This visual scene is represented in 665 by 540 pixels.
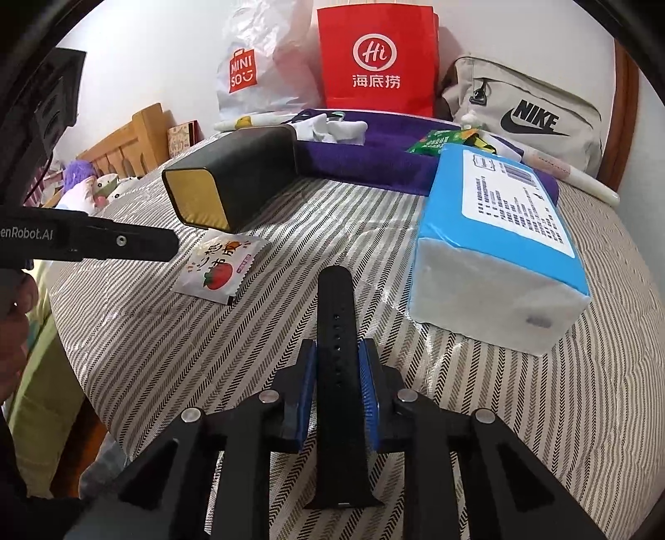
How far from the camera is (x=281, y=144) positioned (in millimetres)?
217

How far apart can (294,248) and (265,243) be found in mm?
25

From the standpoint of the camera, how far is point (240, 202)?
0.646 feet

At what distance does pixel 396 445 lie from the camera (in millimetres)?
66

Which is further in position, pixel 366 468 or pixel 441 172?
pixel 441 172

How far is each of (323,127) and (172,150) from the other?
852 millimetres

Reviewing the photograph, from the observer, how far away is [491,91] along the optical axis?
300mm

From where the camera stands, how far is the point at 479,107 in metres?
0.325

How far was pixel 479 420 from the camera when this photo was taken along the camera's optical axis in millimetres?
63

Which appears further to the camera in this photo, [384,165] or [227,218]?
[384,165]

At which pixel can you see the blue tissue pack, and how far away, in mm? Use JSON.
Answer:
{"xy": [499, 249], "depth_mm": 87}

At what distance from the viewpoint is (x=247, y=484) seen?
43mm

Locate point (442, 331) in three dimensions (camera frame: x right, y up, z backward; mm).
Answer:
(57, -27, -130)

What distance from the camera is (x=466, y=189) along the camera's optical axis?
120 millimetres

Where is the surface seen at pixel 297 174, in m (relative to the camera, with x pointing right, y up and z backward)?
(-0.044, 0.117, -0.259)

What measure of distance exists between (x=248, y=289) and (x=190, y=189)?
0.109 meters

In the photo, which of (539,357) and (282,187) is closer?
(539,357)

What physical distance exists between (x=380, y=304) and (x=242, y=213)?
0.140 m
